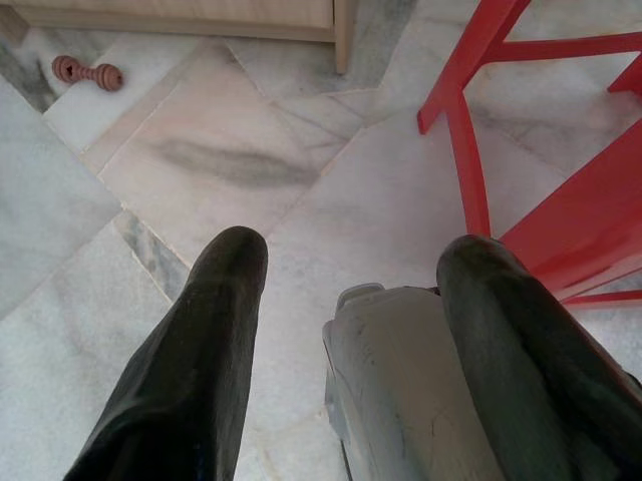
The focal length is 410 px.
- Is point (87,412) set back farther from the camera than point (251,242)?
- Yes.
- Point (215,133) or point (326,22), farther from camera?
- Point (215,133).
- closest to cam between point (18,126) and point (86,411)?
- Point (86,411).
